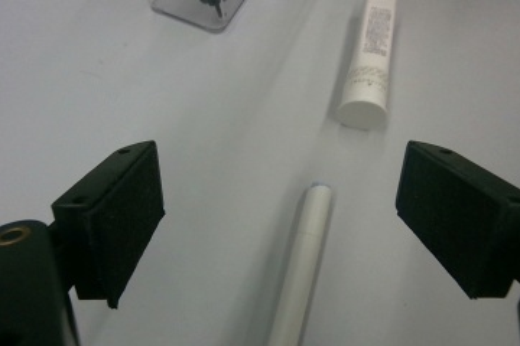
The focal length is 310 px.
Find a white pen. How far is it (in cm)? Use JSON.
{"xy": [302, 265], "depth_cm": 15.0}
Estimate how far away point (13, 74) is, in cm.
20.5
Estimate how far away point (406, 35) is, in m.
0.209
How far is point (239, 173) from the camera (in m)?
0.177
